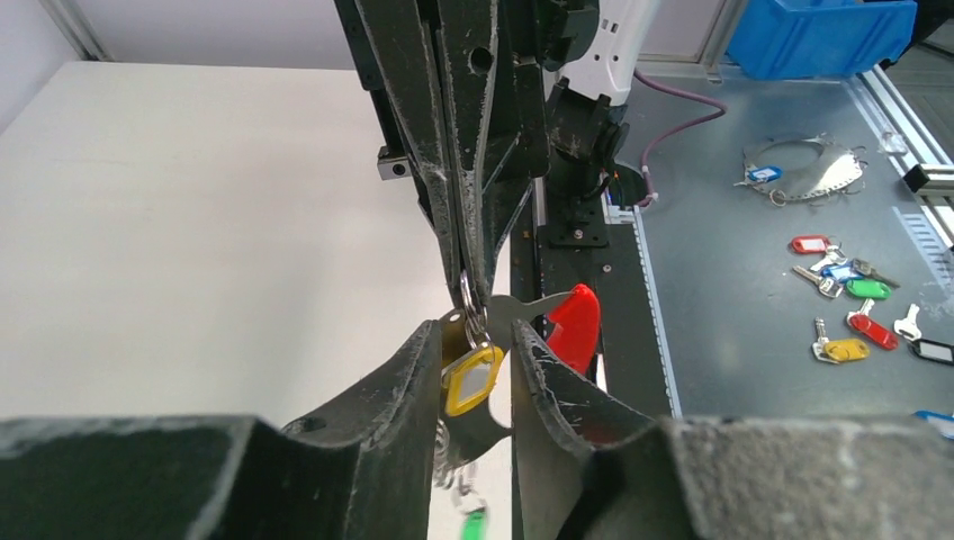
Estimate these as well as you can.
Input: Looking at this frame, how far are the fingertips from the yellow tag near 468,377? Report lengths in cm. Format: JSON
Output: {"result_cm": 2.6}
